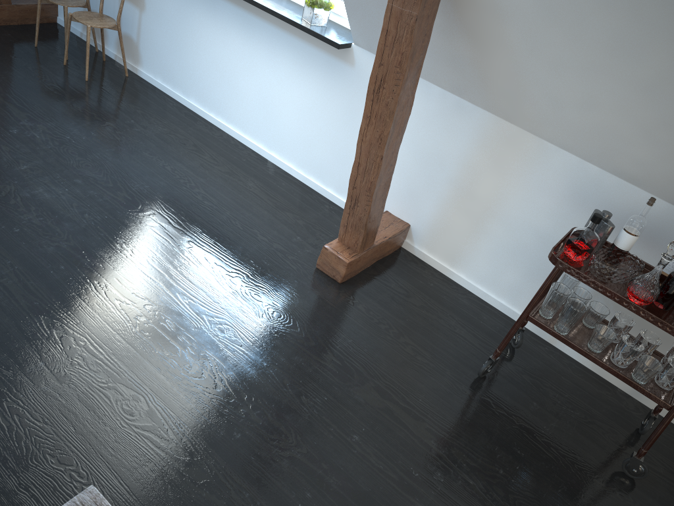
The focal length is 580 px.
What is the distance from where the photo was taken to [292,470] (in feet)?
6.95

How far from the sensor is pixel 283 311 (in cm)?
278

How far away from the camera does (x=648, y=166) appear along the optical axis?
2.44 m

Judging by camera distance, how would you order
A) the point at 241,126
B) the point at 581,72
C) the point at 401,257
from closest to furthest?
1. the point at 581,72
2. the point at 401,257
3. the point at 241,126

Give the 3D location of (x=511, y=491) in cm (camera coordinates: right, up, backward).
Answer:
(69, -94, -229)

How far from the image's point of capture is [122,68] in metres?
4.48

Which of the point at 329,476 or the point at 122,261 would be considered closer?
the point at 329,476

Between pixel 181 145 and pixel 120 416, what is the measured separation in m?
2.11

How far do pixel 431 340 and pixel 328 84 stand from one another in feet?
5.27

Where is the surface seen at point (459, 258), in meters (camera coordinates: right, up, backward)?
(0.69, -0.03, -3.29)

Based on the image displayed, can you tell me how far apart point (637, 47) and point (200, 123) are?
2896 millimetres

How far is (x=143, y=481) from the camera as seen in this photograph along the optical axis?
1.94 meters

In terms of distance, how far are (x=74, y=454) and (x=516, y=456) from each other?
171 cm

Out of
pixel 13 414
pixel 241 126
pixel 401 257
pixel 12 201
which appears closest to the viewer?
pixel 13 414

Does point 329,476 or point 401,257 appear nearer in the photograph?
point 329,476

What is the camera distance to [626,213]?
105 inches

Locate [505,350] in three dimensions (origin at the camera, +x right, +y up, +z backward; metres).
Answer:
(0.86, -0.50, -2.97)

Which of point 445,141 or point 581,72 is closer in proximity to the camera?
point 581,72

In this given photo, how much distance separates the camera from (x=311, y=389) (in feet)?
8.03

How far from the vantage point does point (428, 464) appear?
7.53ft

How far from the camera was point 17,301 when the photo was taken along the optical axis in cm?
241

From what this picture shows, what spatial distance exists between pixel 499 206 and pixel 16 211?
2.42 meters

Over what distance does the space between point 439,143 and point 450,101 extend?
0.77ft
